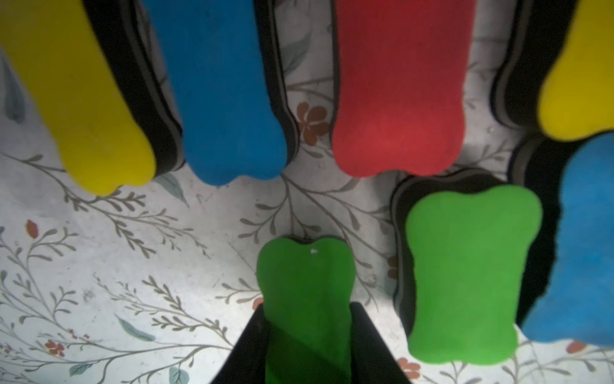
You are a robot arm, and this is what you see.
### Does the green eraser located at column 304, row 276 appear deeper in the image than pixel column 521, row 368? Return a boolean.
False

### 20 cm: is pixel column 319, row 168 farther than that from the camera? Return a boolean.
False

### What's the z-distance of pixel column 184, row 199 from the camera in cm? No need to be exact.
The estimated depth of pixel column 184, row 199 from the camera is 10 cm.

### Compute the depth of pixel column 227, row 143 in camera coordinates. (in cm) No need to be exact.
Looking through the camera, pixel column 227, row 143 is about 7 cm away.

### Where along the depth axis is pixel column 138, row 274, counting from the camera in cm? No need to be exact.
The distance from the camera to pixel column 138, row 274 comes out to 12 cm.

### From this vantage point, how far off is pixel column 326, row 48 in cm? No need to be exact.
Pixel column 326, row 48 lies at roughly 7 cm from the camera.

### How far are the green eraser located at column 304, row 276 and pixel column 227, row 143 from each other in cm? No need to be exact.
The green eraser located at column 304, row 276 and pixel column 227, row 143 are 5 cm apart.

